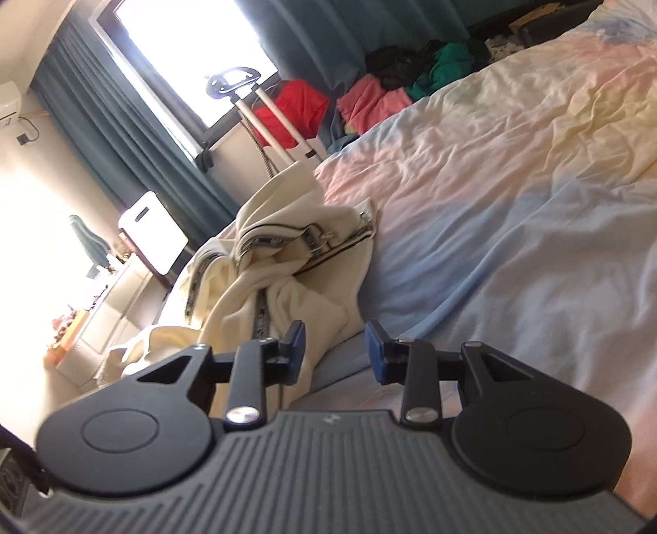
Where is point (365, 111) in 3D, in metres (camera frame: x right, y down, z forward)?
(0.140, -0.629, 1.231)

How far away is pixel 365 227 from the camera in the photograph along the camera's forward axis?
385 millimetres

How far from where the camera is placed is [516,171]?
12.02 inches

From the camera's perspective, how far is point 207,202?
1777 millimetres

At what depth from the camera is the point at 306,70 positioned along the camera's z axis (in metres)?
1.34

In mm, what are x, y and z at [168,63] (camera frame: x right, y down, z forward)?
(-1030, -1205, 1431)

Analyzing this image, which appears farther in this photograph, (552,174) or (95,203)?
(95,203)

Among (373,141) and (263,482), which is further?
(373,141)

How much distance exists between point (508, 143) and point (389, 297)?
27.4 centimetres

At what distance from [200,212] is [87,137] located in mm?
1052

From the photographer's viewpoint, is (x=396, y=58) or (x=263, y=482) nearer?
(x=263, y=482)

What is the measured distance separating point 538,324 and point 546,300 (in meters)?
0.02

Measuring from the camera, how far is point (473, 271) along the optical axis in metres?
0.24

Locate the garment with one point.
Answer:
(296,284)

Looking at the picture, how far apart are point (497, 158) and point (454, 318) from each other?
239 millimetres

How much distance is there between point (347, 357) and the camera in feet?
0.86

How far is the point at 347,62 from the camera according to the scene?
4.390ft

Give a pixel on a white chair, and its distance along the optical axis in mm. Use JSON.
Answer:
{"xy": [152, 234], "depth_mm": 1298}

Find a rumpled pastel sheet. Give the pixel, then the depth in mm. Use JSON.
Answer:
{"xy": [513, 185], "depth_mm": 295}

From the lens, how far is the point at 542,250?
0.689 feet
